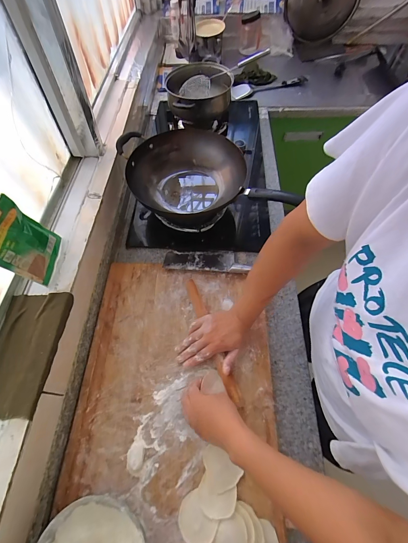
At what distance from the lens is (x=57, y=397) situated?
20.62 inches

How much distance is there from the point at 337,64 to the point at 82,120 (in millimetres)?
1097

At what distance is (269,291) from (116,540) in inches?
18.13

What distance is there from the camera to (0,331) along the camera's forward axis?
474 mm

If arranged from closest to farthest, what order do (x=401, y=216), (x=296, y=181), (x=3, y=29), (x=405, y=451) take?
(x=401, y=216) → (x=405, y=451) → (x=3, y=29) → (x=296, y=181)

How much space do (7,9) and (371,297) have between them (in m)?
0.759

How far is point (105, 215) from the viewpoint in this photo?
28.36 inches

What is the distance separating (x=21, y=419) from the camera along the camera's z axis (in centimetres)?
42.1

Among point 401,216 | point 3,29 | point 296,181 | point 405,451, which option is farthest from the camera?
point 296,181

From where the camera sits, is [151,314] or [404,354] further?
[151,314]

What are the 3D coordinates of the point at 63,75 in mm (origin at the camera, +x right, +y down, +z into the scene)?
(-315, -440, 529)

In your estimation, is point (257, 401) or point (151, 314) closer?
point (257, 401)

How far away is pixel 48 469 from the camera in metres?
0.485

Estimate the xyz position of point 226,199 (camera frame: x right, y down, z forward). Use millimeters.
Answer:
(56, -201, 699)

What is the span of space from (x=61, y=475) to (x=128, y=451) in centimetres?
12.2

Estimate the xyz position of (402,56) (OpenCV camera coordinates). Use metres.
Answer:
(0.946, -1.038, 1.231)

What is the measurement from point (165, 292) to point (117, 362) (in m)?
0.187

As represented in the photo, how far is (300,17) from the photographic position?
1114 mm

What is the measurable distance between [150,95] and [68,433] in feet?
3.851

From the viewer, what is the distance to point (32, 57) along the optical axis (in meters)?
0.485

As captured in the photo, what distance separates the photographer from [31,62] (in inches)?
19.19

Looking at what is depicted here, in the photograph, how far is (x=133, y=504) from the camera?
1.588 ft

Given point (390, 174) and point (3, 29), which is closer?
point (390, 174)
